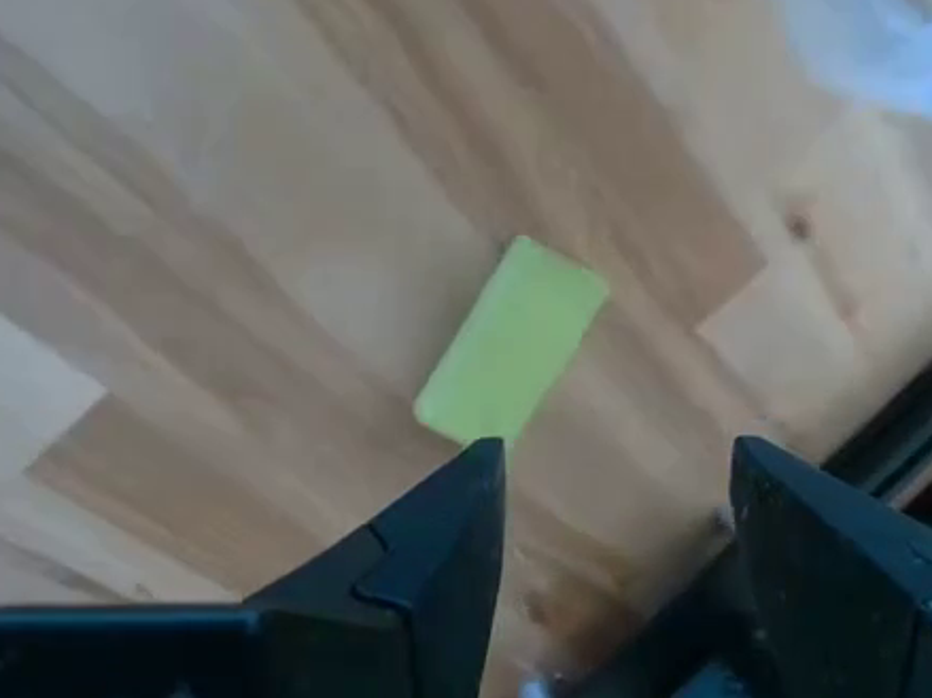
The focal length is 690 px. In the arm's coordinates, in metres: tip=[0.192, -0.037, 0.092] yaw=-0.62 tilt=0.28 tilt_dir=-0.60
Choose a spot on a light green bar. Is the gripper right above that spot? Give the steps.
Light green bar: pixel (512, 344)
Going straight down, the gripper lands at: (504, 300)
Error right in the picture ≈ 0.002 m
Error up in the picture ≈ -0.013 m
Picture right, in the arm's axes = (cos(yaw), sin(yaw)) = (cos(-0.62), sin(-0.62)) = (0.814, -0.581)
Picture up, in the arm's axes = (-sin(yaw), cos(yaw)) = (0.581, 0.814)
Move = error right × picture right + error up × picture up = 0.002 × (0.814, -0.581) + (-0.013) × (0.581, 0.814) = (-0.006, -0.012) m
Target = tip + move = (0.192, -0.037) + (-0.006, -0.012) = (0.186, -0.049) m
Distance to move = √((-0.006)² + (-0.012)²) = 0.013 m
Lined up (within 0.02 m)? 0.013 < 0.02, so yes
